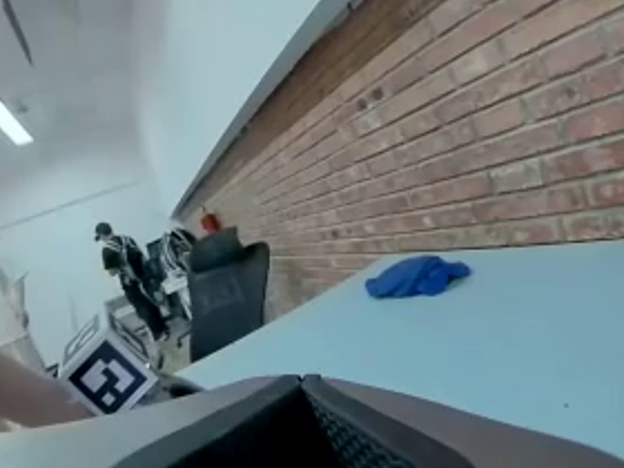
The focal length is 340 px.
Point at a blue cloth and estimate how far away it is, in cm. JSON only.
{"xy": [422, 273], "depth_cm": 61.3}
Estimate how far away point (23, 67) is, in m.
2.453
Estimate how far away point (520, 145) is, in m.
0.575
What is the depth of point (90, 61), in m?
2.904
